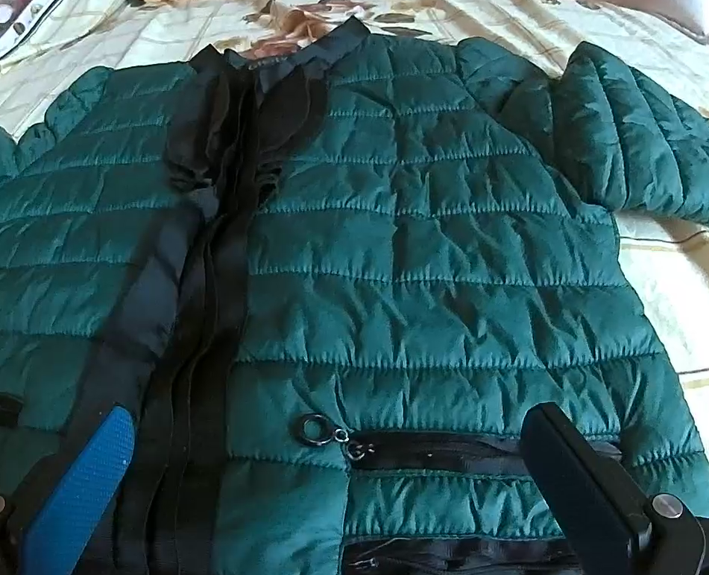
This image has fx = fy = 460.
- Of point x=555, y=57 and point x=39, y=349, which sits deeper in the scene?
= point x=555, y=57
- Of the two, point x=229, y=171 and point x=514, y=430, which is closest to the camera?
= point x=514, y=430
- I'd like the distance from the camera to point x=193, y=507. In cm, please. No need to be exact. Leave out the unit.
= 14
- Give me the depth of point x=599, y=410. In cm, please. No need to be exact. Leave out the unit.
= 17
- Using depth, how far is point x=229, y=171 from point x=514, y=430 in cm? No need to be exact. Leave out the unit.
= 21
